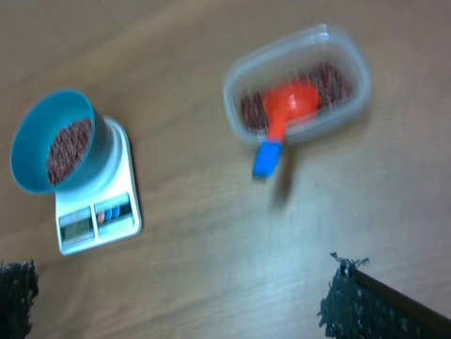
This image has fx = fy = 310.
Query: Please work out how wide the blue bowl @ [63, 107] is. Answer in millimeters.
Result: I'd put it at 169 mm.
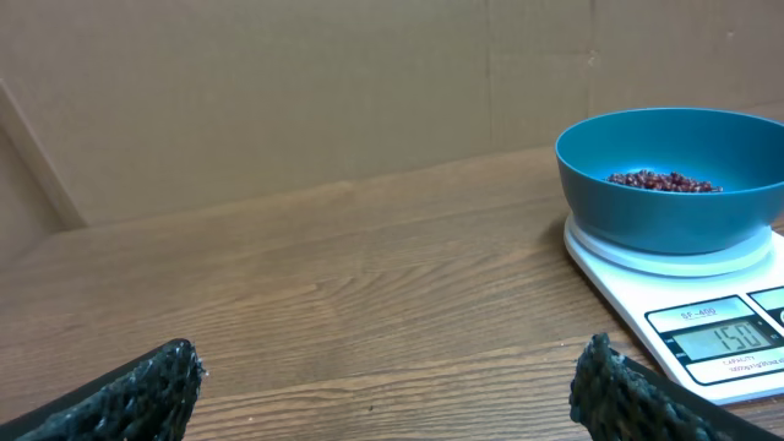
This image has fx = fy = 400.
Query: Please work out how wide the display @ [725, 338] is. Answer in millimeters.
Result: I'd put it at 19 mm.
